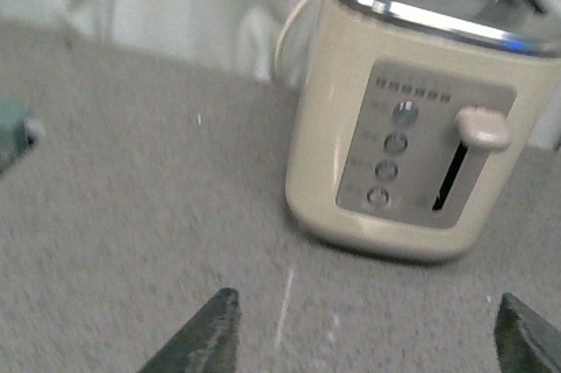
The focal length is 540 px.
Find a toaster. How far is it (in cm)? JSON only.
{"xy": [440, 54], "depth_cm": 29.4}
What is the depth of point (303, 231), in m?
0.413
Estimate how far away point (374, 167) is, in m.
0.340
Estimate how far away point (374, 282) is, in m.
0.384
